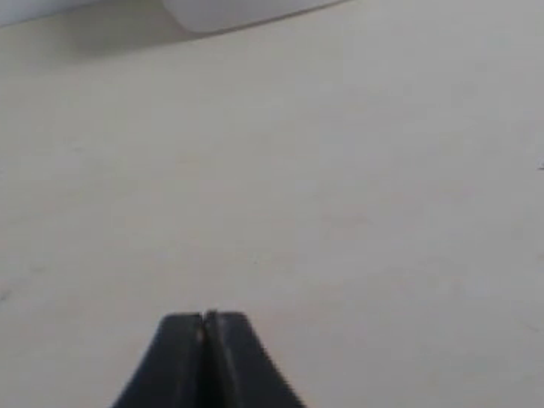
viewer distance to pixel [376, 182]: 0.43 metres.
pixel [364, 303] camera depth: 0.36 metres.
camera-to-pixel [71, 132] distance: 0.49 metres.
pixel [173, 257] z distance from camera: 0.39 metres.
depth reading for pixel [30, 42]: 0.61 metres.
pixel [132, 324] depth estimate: 0.35 metres.
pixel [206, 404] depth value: 0.10 metres.
